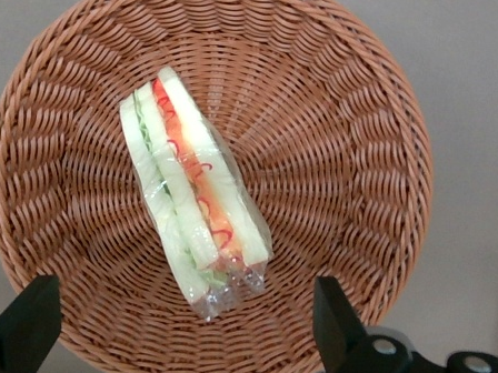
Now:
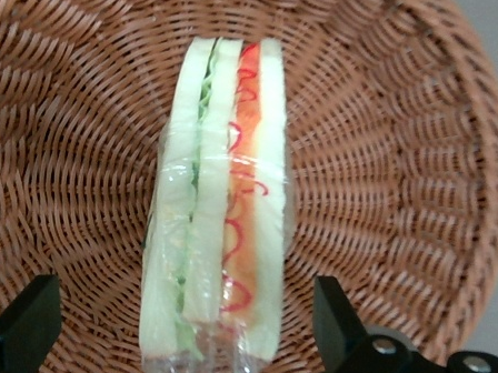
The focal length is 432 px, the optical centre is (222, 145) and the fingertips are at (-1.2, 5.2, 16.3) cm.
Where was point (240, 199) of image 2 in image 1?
[197, 181]
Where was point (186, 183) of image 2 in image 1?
[161, 194]
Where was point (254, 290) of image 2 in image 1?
[231, 227]
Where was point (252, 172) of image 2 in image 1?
[196, 160]
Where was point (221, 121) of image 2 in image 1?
[162, 143]
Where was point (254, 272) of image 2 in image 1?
[226, 217]
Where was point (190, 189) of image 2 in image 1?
[165, 195]
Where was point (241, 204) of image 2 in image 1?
[199, 184]
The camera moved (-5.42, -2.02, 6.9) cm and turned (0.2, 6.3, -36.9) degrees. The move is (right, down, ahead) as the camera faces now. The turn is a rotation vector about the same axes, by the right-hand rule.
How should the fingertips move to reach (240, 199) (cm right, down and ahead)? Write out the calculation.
In image 1: (197, 181)
Lens distortion: small
With the camera's turn undone = (197, 181) rotated by (-0.2, -6.3, 36.9) degrees = (135, 145)
Disparity in x = 135 - 240 = -105 px
Pixels from centre = 135 - 222 = -87 px
Depth = (focal length * move right - pixels from centre * move ahead) / disparity = (432 * (-5.42) - (-87) * 6.9) / (-105) = (-2341.44 - (-600.3)) / (-105) = -1741.14 / (-105) = 16.6 cm
Right of the camera = (x - centre x) * depth / focal length = (240 - 222) * 16.6 / 432 = 0.7 cm
Down from the camera = (y - centre y) * depth / focal length = (199 - 145) * 16.6 / 432 = 2.1 cm
Offset = (right, down, depth) - fingertips = (0.7, 2.1, 16.6) - (-1.2, 5.2, 16.3) = (1.9, -3.1, 0.3) cm
If I closed now, would that point be between the fingertips? no
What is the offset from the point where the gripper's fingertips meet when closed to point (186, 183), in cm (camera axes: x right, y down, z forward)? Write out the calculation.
In image 1: (161, 194)
Lens distortion: small
With the camera's turn undone = (161, 194) rotated by (-0.2, -6.3, 36.9) degrees = (96, 134)
Disparity in x = 96 - 186 = -90 px
Pixels from centre = 96 - 222 = -126 px
Depth = (focal length * move right - pixels from centre * move ahead) / disparity = (432 * (-5.42) - (-126) * 6.9) / (-90) = (-2341.44 - (-869.4)) / (-90) = -1472.04 / (-90) = 16.4 cm
Right of the camera = (x - centre x) * depth / focal length = (186 - 222) * 16.4 / 432 = -1.4 cm
Down from the camera = (y - centre y) * depth / focal length = (183 - 145) * 16.4 / 432 = 1.4 cm
Offset = (right, down, depth) - fingertips = (-1.4, 1.4, 16.4) - (-1.2, 5.2, 16.3) = (-0.2, -3.8, 0.1) cm
If I closed now, would that point be between the fingertips? no
